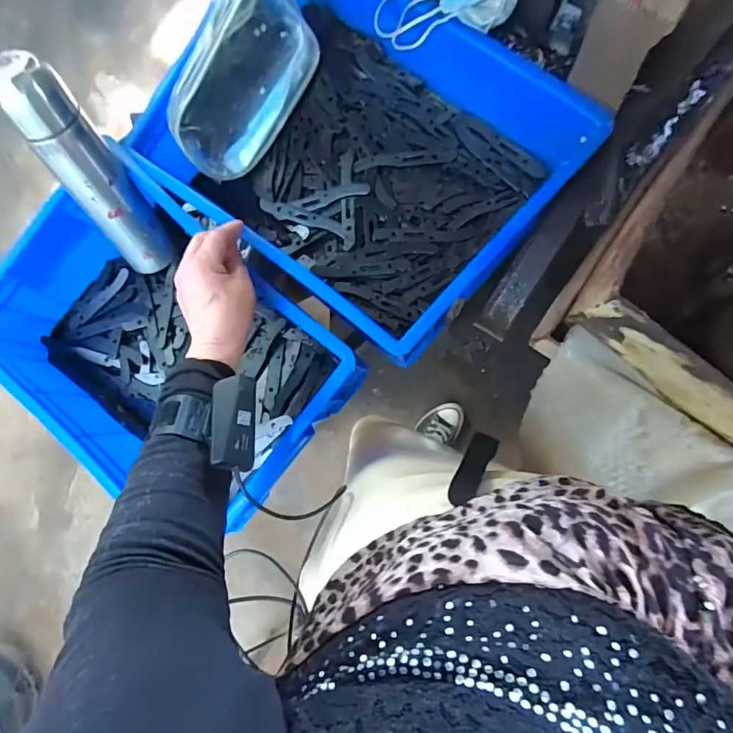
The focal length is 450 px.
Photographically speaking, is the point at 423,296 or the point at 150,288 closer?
the point at 423,296

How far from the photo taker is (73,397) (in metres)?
0.558

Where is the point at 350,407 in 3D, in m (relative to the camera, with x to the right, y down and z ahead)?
(-0.049, 0.122, 1.258)

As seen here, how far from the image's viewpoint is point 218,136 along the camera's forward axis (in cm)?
55.7

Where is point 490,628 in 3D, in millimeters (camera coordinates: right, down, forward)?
(44, 95, 156)

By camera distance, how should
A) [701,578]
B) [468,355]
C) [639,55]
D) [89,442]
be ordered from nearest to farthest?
[701,578]
[639,55]
[89,442]
[468,355]

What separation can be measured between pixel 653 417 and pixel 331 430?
90.1cm

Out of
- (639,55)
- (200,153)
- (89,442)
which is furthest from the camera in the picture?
(200,153)

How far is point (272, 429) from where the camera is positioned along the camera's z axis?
0.542 metres

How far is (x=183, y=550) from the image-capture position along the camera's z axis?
0.945 feet

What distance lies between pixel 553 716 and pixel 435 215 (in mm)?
529

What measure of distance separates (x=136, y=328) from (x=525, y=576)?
0.588 m

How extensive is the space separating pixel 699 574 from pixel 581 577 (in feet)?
0.154

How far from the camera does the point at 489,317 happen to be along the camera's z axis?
20.73 inches

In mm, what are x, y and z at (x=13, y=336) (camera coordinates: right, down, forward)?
(-457, -36, 561)

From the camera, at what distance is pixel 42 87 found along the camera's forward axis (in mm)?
416

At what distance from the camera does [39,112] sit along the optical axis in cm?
42.1

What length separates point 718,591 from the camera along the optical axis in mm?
161

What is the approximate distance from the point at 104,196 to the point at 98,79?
1.200 metres

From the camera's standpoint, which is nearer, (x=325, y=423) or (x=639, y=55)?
(x=639, y=55)

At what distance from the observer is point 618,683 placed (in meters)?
0.142

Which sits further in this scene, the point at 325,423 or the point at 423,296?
the point at 325,423

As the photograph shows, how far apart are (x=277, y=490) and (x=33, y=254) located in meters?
0.830
